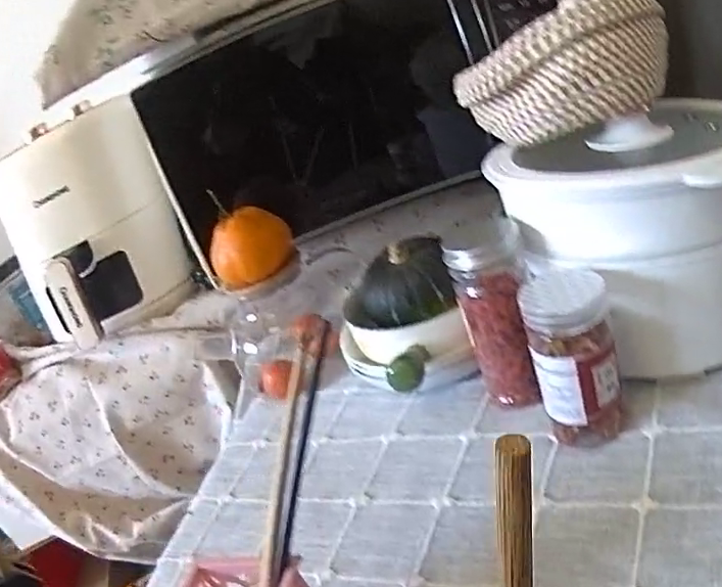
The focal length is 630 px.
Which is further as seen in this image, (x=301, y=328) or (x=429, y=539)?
(x=301, y=328)

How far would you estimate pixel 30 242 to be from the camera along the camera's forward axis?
2.405 feet

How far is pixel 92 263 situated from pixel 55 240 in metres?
0.06

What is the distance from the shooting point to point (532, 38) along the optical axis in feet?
1.34

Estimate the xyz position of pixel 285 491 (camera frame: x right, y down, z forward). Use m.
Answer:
(-0.039, 0.094, 0.299)

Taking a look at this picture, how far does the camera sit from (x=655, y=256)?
0.39 metres

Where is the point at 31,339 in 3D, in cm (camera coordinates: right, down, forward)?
(-48.8, 2.8, 84.1)

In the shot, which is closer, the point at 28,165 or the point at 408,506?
the point at 408,506

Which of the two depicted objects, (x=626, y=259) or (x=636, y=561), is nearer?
(x=636, y=561)

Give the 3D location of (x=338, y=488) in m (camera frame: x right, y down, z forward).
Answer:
(-0.020, 0.154, 0.489)

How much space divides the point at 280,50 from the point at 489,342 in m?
0.38

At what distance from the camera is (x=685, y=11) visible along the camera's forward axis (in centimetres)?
65.2

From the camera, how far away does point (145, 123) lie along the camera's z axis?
632 mm

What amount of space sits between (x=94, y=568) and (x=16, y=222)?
0.70 metres

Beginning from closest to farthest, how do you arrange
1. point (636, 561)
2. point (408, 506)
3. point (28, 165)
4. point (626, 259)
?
point (636, 561), point (626, 259), point (408, 506), point (28, 165)

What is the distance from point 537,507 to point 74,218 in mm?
627

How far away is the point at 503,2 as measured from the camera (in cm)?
60.0

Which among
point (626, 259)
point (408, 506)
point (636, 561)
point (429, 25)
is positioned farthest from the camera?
point (429, 25)

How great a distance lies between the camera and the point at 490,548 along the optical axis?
37.5 centimetres

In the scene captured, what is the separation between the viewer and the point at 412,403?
55.2cm

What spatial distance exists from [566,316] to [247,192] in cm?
40.9

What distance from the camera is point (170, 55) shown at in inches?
23.82

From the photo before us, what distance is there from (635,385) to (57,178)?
2.202 ft
